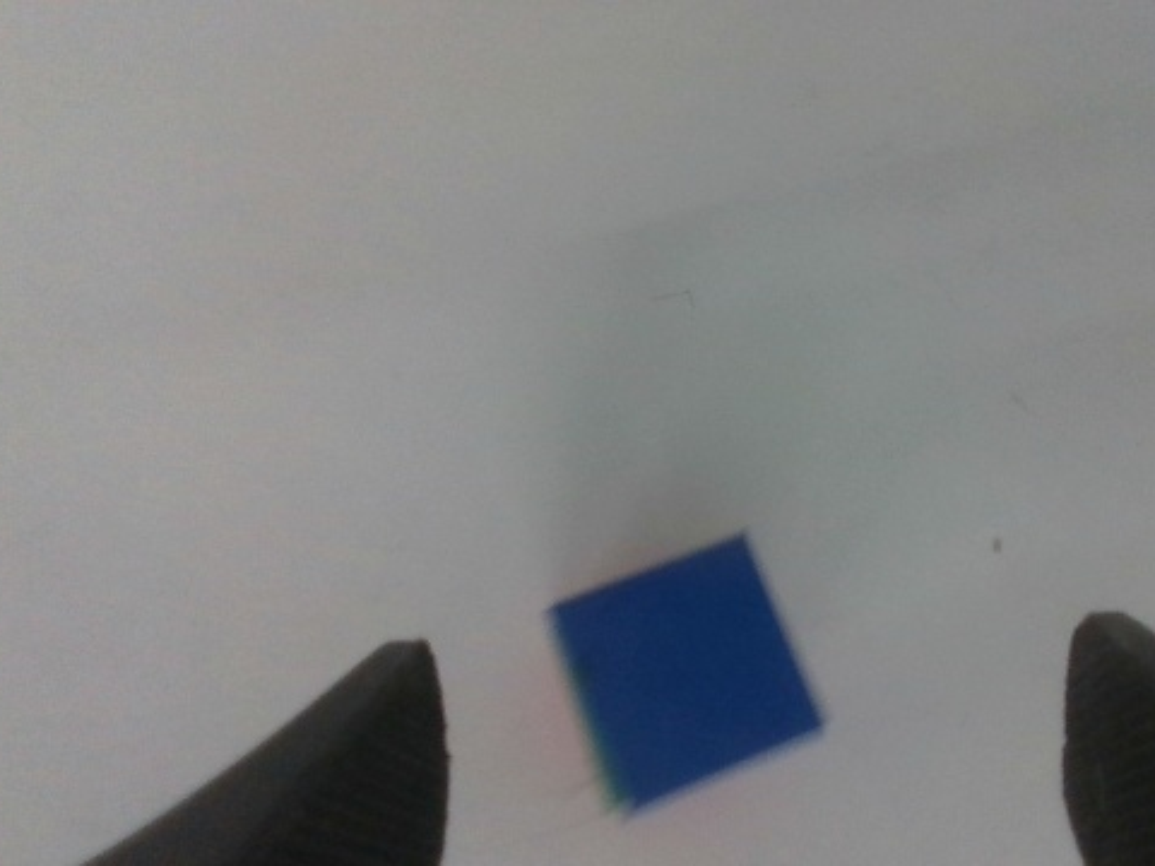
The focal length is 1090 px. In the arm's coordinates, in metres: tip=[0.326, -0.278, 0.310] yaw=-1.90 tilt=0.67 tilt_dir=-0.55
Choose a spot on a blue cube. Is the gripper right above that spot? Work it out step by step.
Blue cube: at (684, 667)
Spot straight below the gripper: (653, 742)
Error right in the image ≈ 0.008 m
Error up in the image ≈ 0.017 m
Image right, in the arm's axes = (cos(yaw), sin(yaw)) = (cos(-1.90), sin(-1.90)) = (-0.323, -0.946)
Image up, in the arm's axes = (-sin(yaw), cos(yaw)) = (0.946, -0.323)
Move = error right × image right + error up × image up = 0.008 × (-0.323, -0.946) + 0.017 × (0.946, -0.323) = (0.013, -0.013) m
Target = tip + move = (0.326, -0.278) + (0.013, -0.013) = (0.339, -0.291) m
Distance to move = √(0.013² + (-0.013)²) = 0.018 m
Lined up (within 0.02 m)? 0.018 < 0.02, so yes
